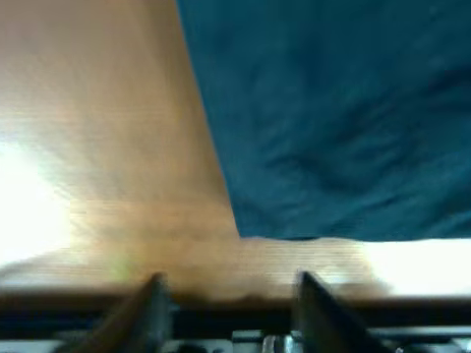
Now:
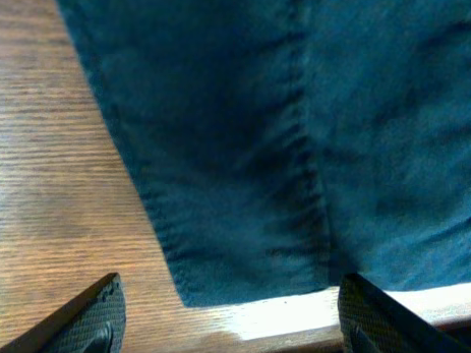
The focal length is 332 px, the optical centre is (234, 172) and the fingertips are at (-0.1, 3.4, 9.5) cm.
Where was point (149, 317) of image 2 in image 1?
[221, 257]
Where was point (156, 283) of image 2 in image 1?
[226, 234]
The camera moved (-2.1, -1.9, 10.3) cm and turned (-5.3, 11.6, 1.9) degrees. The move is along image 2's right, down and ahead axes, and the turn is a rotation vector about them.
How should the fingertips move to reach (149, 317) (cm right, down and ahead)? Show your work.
Match in image 1: (221, 257)
Lens distortion: small
Corrected for the turn = (221, 257) rotated by (5.3, -11.6, -1.9) degrees = (155, 228)
Disparity in y = 228 - 317 = -89 px
Pixels from centre = 228 - 172 = 56 px
Depth = (focal length * move down - pixels from centre * move ahead) / disparity = (332 * (-1.9) - 56 * 10.3) / (-89) = (-630.8 - 576.8) / (-89) = -1207.6 / (-89) = 13.6 cm
Right of the camera = (x - centre x) * depth / focal length = (149 - 234) * 13.6 / 332 = -3.5 cm
Down from the camera = (y - centre y) * depth / focal length = (317 - 172) * 13.6 / 332 = 5.9 cm
Offset = (right, down, depth) - fingertips = (-3.5, 5.9, 13.6) - (-0.1, 3.4, 9.5) = (-3.4, 2.5, 4.1) cm
Between the fingers? no
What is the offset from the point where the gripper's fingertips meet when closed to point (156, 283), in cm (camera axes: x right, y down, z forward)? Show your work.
Match in image 1: (226, 234)
Lens distortion: small
Corrected for the turn = (226, 234) rotated by (5.3, -11.6, -1.9) degrees = (160, 205)
Disparity in y = 205 - 283 = -78 px
Pixels from centre = 205 - 172 = 33 px
Depth = (focal length * move down - pixels from centre * move ahead) / disparity = (332 * (-1.9) - 33 * 10.3) / (-78) = (-630.8 - 339.9) / (-78) = -970.7 / (-78) = 12.4 cm
Right of the camera = (x - centre x) * depth / focal length = (156 - 234) * 12.4 / 332 = -2.9 cm
Down from the camera = (y - centre y) * depth / focal length = (283 - 172) * 12.4 / 332 = 4.1 cm
Offset = (right, down, depth) - fingertips = (-2.9, 4.1, 12.4) - (-0.1, 3.4, 9.5) = (-2.8, 0.7, 2.9) cm
Between the fingers? no
